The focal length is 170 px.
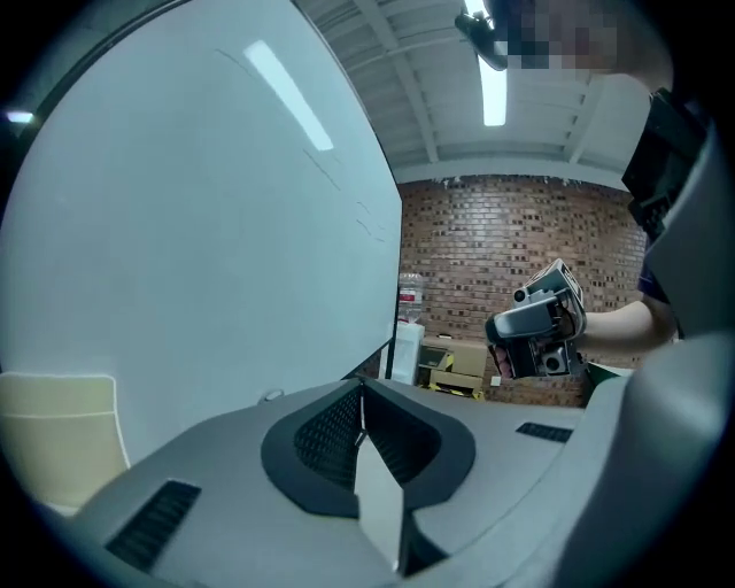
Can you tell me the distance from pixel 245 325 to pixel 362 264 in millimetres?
369

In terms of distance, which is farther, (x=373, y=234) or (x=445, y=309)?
(x=445, y=309)

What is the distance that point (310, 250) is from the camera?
28.4cm

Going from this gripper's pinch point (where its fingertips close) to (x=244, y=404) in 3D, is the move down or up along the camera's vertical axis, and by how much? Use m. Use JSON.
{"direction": "down", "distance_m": 0.093}

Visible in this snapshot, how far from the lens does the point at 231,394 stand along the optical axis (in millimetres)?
154

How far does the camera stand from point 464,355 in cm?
113.6

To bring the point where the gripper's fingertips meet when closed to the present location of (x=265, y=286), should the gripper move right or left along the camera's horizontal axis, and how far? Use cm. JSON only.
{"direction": "left", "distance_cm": 12.9}

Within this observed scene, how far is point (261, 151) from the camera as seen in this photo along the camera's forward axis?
17.0 cm

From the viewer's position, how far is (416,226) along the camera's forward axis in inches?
68.60

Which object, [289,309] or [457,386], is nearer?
[289,309]

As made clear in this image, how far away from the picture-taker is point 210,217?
0.13 meters

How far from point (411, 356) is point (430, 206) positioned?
1.51 metres

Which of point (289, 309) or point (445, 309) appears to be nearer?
point (289, 309)

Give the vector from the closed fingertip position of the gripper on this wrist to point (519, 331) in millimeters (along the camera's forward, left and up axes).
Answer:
(16, -140, 12)

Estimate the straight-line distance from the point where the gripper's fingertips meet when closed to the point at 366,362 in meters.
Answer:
0.53

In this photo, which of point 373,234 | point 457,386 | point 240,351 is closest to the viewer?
point 240,351

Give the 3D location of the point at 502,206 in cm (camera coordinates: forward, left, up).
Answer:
(132.8, -138.3, 79.6)

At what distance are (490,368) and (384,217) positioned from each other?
1598mm

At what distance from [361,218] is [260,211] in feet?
1.08

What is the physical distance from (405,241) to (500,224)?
0.96m

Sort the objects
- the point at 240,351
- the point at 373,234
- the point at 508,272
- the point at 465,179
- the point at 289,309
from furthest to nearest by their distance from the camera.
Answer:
1. the point at 465,179
2. the point at 508,272
3. the point at 373,234
4. the point at 289,309
5. the point at 240,351

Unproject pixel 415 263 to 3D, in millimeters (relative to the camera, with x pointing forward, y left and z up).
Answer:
(1721, -555, 245)

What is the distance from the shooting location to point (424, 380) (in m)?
1.31

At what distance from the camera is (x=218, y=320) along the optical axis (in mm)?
148

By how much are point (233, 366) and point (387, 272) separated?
68.9 cm

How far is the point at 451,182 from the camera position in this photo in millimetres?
1580

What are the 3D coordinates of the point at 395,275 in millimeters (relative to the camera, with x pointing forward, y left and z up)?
(938, -191, 68)
